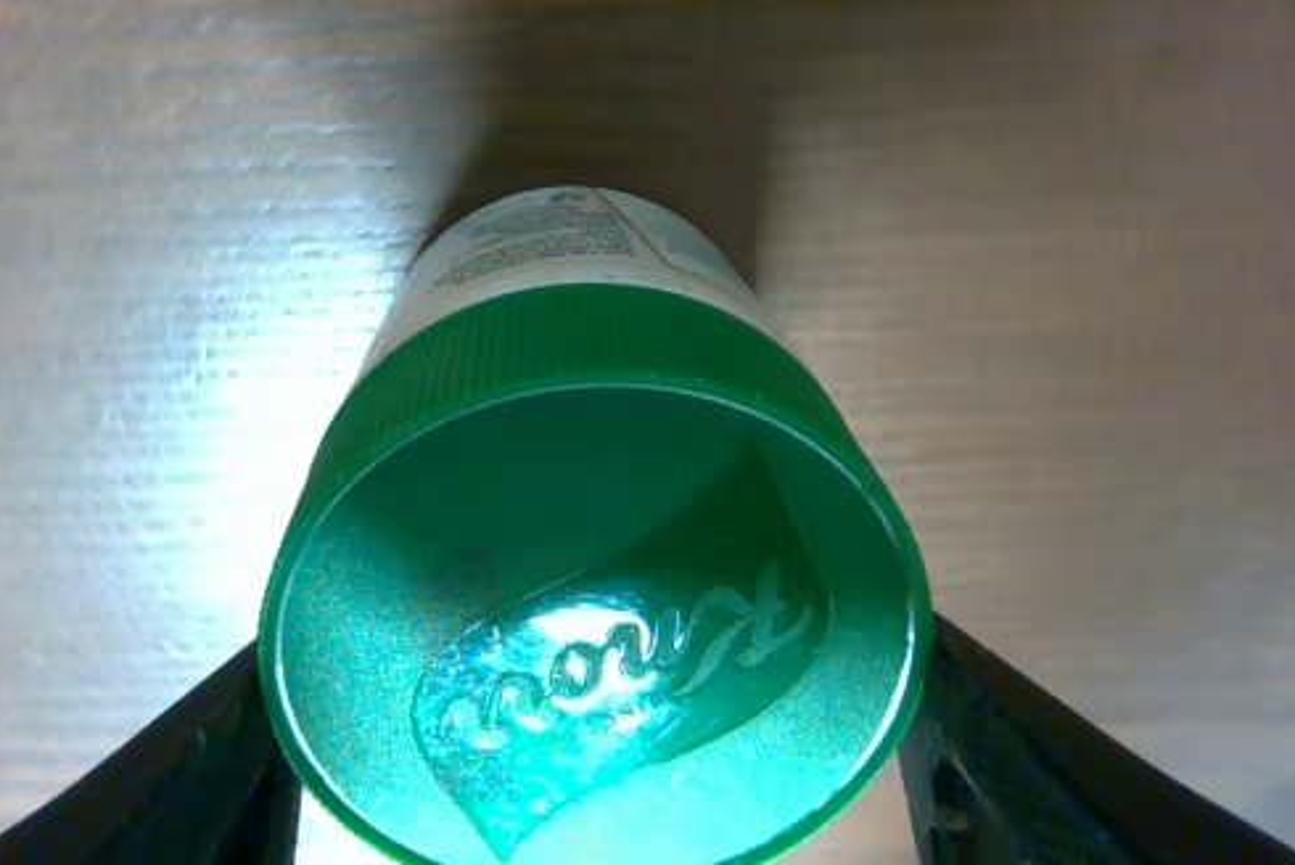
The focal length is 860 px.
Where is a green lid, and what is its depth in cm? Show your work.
Pixel: (595, 630)
Edges: (277, 568), (924, 579)
Apparent span = sqrt((924 - 277)^2 + (579 - 568)^2) = 647 px
Actual span ≈ 5.8 cm
Depth = focal length * actual span / apparent span = 860 * 5.8 / 647 = 7.7 cm
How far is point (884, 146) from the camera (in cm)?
14.9
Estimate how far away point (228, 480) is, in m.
0.166
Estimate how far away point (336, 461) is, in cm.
7.8
